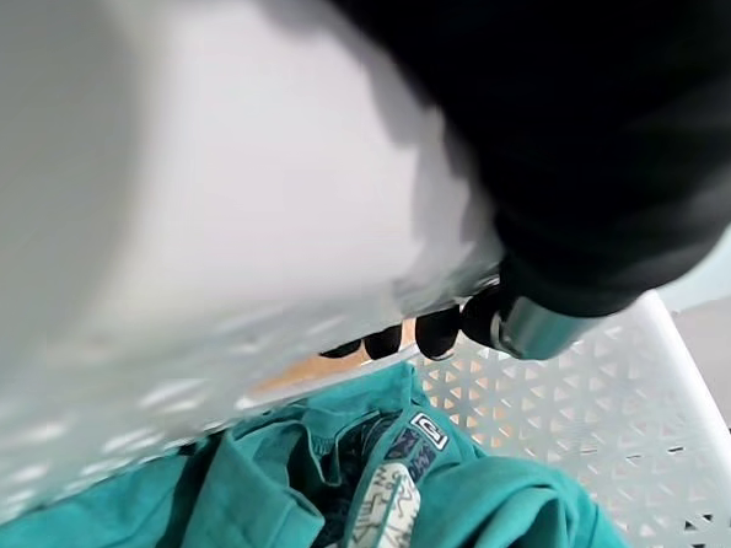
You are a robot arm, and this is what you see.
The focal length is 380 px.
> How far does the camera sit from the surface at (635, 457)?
16.7 cm.
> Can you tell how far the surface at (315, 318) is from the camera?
6.2 cm.
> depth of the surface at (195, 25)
3.5 cm.
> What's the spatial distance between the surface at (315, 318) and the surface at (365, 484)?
7.8 cm.
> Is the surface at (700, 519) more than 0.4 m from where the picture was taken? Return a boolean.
False
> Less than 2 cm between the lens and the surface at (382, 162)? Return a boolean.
False
